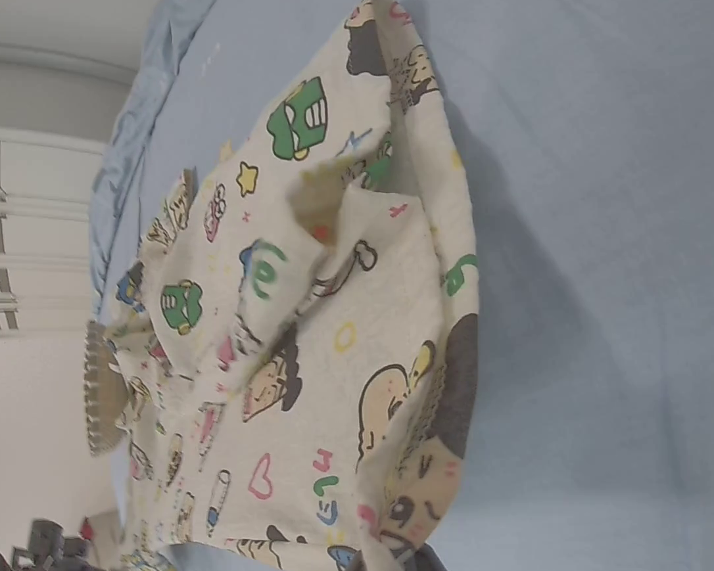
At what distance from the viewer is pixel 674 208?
0.071m

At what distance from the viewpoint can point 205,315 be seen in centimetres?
23.9

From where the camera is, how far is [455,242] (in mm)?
102

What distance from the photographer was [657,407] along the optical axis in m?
0.065

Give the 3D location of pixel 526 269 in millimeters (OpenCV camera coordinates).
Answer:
(52, -7, 100)

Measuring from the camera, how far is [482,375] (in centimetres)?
10.3

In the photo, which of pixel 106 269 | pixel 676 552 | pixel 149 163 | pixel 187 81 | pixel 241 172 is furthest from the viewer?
pixel 106 269

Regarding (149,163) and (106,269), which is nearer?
(149,163)

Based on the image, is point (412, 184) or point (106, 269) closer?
point (412, 184)

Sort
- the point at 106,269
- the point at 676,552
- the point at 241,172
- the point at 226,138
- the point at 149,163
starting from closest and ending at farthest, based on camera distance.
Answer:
the point at 676,552 < the point at 241,172 < the point at 226,138 < the point at 149,163 < the point at 106,269

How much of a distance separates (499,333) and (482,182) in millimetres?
53

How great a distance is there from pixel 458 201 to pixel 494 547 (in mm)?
116

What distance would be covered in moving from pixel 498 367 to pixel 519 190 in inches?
2.30

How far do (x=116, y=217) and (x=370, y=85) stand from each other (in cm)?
98.5

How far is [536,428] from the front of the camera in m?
0.088

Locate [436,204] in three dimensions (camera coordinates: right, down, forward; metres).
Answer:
(0.025, -0.027, 0.110)

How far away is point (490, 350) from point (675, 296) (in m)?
0.057

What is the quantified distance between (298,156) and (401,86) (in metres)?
0.060

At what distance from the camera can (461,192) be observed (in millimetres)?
106

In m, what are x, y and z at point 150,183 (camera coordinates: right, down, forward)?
(-0.358, -0.192, 0.561)

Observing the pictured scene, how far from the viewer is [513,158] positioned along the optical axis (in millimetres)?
109

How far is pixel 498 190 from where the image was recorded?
0.111 metres

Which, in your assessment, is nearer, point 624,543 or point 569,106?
point 624,543
